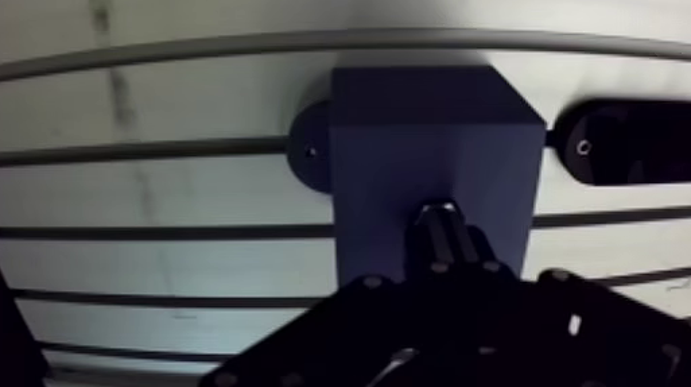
Q1. How much distance separates the camera from pixel <259, 80>? (Unit: inches)
A1. 9.1

Q2. Is pixel <74, 370> nearer to the point the photo was taken from than pixel <136, 27>?
A2. no

Q3. which is nearer, pixel <538, 26> or pixel <252, 316>
A3. pixel <538, 26>

Q4. What is the depth value of pixel <202, 103>? (Unit: inches)
A4. 9.3

Q5. How far is pixel <43, 130> from me, looking through this camera? (Unit: inches)
A5. 9.4

Q6. What is the direct line distance between pixel <538, 26> and pixel <259, 80>? (Unit: inches)
A6. 5.1

